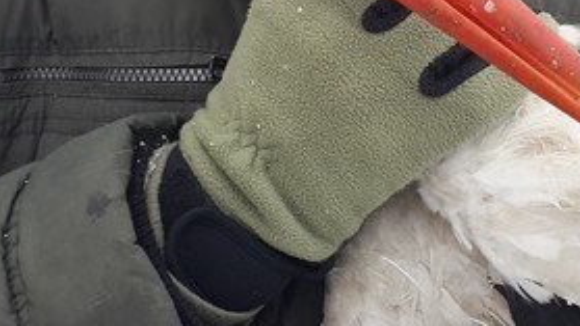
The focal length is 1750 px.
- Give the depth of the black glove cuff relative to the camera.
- about 28.5 inches
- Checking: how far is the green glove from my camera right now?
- about 28.6 inches
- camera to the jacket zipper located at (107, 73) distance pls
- about 31.5 inches
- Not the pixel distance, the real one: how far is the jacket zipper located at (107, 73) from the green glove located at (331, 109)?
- about 5.0 inches
